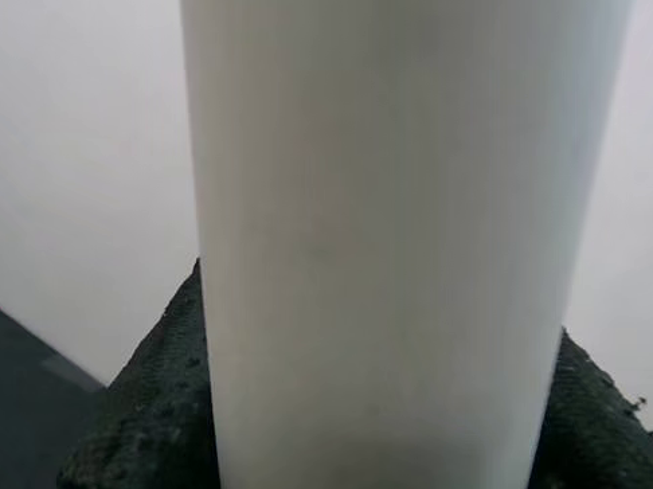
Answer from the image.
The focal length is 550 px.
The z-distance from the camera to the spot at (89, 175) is 21.9 in.
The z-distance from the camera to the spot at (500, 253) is 2.2 in.
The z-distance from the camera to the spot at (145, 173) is 21.8 in.
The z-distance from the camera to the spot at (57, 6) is 21.0 in.
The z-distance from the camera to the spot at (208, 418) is 2.5 in.
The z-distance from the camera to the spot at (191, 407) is 2.4 in.
